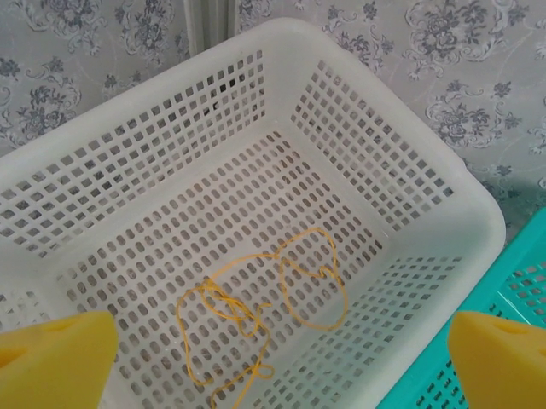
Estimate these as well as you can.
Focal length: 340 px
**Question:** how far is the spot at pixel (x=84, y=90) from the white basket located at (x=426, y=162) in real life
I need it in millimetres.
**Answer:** 281 mm

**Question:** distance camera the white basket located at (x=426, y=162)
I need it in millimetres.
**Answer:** 276 mm

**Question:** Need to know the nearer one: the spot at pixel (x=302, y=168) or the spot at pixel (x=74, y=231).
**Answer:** The spot at pixel (x=74, y=231)

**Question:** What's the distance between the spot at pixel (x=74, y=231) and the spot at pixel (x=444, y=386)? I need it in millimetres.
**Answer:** 357 mm

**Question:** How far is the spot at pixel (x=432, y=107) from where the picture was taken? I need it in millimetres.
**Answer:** 293 mm

